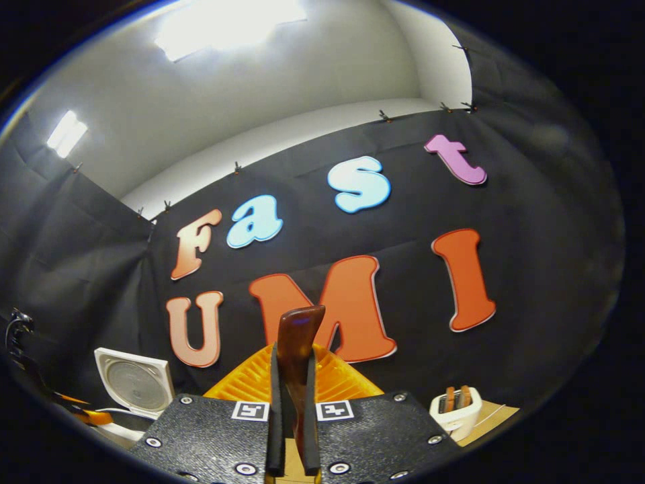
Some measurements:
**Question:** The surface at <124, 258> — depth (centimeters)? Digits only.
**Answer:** 68.3

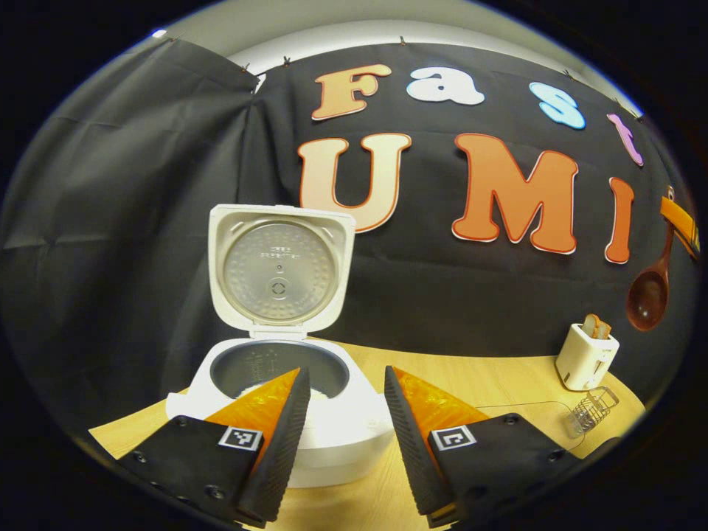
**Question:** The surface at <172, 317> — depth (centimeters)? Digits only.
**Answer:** 52.5

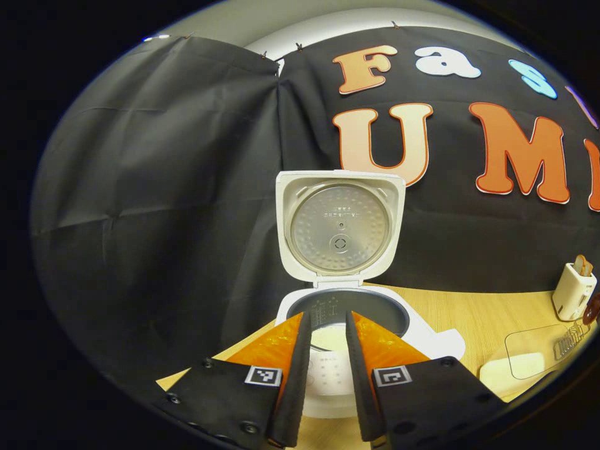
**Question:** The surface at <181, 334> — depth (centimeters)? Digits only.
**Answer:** 49.0

